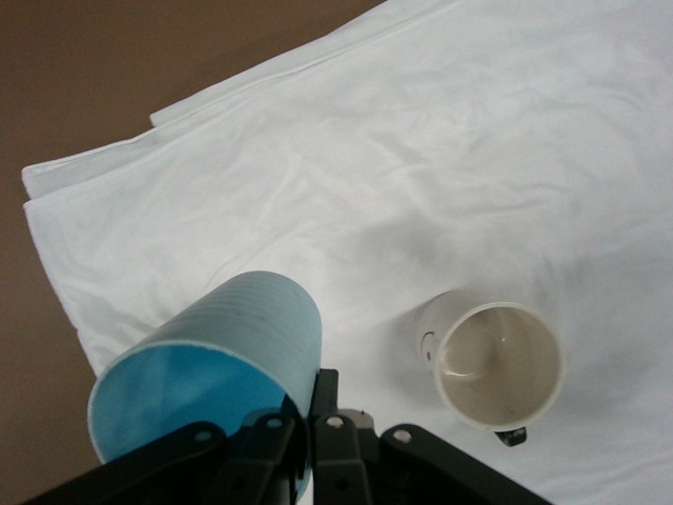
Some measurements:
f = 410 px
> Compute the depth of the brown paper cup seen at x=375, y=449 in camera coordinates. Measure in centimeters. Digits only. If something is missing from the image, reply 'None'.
None
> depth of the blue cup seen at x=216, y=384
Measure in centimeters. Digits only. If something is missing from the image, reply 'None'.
19.7
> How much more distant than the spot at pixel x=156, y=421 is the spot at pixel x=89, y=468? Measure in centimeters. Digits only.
21.8
